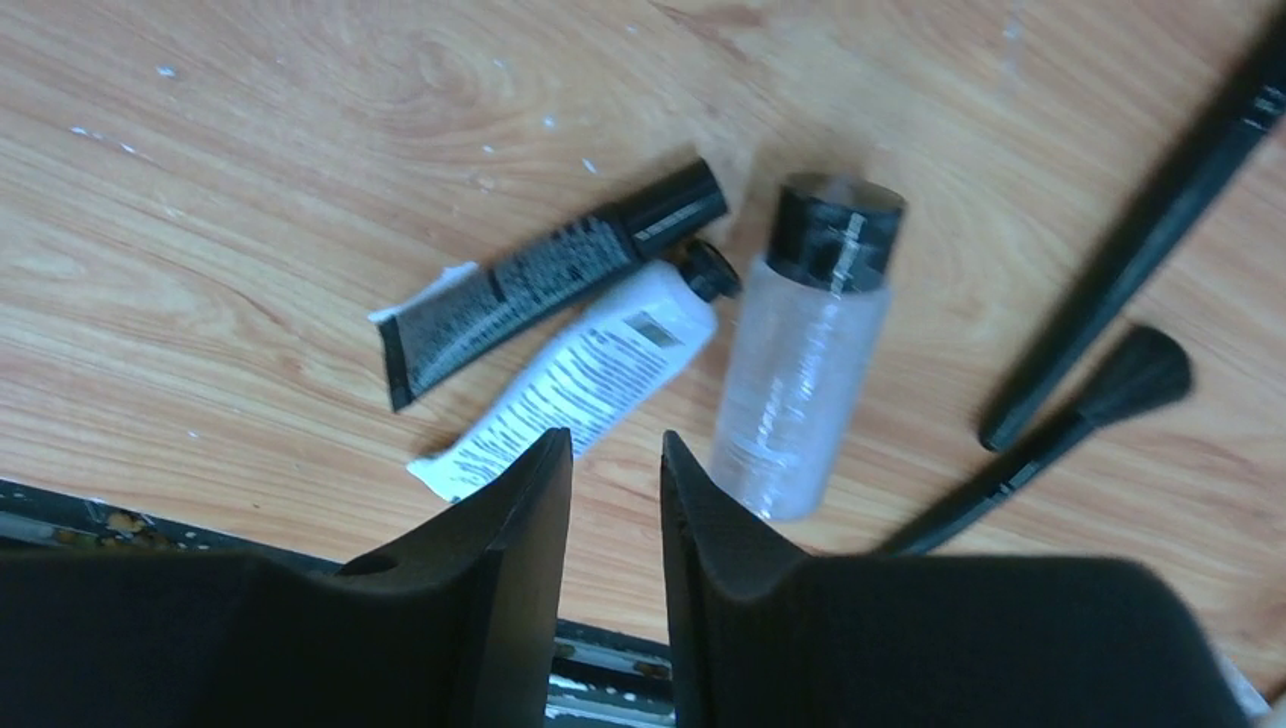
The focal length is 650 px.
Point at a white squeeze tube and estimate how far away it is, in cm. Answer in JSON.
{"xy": [636, 337], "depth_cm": 17.1}
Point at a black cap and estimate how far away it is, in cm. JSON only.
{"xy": [837, 223], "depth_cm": 14.3}
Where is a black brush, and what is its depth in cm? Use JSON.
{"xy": [1141, 379], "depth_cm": 19.9}
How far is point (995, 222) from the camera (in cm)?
17.9
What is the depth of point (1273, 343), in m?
0.211
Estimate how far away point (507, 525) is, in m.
0.089
